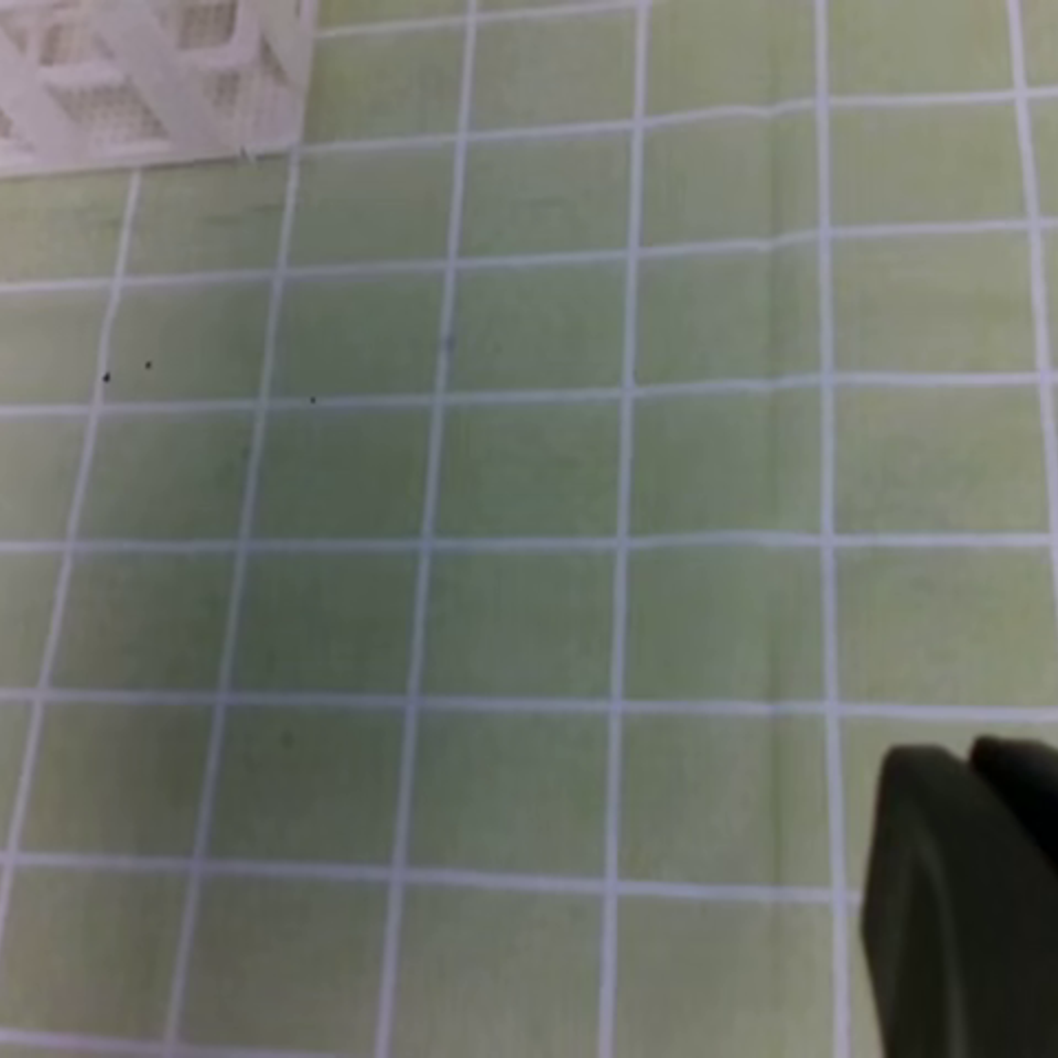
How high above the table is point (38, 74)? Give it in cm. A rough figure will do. roughly 4 centimetres
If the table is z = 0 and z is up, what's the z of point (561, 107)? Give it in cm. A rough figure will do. roughly 0 centimetres
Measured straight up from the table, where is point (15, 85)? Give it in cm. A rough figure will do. roughly 4 centimetres
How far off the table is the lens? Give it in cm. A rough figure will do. roughly 29 centimetres
